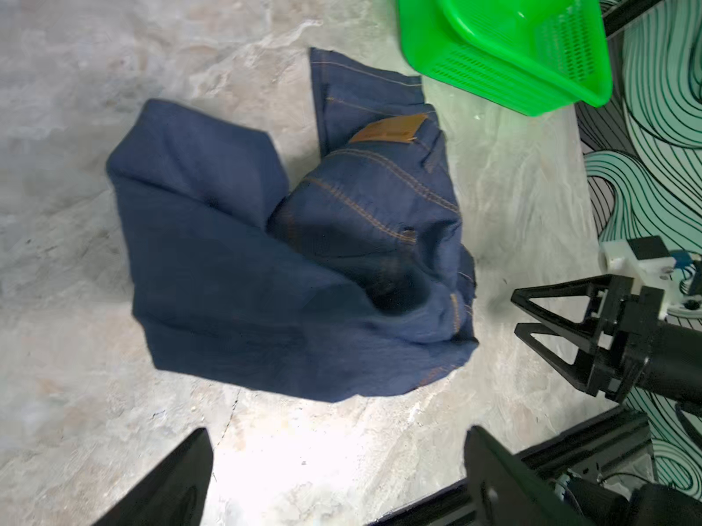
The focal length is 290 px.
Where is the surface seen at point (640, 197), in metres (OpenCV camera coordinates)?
(0.570, -0.120, 0.615)

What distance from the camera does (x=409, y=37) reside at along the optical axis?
0.385 metres

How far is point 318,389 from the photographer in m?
0.155

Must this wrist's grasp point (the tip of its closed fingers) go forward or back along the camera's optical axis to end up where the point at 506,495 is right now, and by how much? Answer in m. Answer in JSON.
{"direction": "back", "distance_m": 0.019}

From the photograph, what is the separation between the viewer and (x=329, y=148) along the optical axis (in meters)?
0.323

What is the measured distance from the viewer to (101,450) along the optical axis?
195mm

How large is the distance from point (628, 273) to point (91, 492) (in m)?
0.476

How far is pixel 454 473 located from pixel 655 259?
0.288 meters

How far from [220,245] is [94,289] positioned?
0.147 m

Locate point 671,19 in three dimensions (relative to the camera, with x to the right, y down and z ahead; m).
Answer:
(0.586, -0.417, 0.584)

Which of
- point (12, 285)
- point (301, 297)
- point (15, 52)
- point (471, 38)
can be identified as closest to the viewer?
point (301, 297)

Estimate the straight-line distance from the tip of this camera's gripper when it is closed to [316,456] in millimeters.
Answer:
210

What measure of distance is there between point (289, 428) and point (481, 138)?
453 millimetres

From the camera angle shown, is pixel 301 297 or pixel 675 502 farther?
pixel 675 502

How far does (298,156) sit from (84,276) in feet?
0.671

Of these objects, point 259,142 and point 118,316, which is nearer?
point 259,142

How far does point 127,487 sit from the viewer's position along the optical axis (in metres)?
0.198

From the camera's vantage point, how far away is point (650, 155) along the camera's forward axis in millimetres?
604

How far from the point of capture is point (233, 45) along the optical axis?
0.291 metres

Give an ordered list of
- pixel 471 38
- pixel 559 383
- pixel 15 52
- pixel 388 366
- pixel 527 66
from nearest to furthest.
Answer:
pixel 388 366 < pixel 15 52 < pixel 471 38 < pixel 527 66 < pixel 559 383

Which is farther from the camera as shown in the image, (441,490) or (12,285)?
(441,490)

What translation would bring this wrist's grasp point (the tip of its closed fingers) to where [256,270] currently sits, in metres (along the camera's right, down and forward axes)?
(-0.040, -0.050, 0.045)

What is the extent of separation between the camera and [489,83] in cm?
43.2

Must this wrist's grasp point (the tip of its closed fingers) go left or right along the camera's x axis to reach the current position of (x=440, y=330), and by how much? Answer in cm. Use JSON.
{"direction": "right", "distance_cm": 6.0}

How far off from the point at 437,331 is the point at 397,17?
1.381 feet

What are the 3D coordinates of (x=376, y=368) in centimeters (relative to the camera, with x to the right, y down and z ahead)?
(1.3, 5.4, 16.1)

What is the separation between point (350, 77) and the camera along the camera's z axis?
0.356m
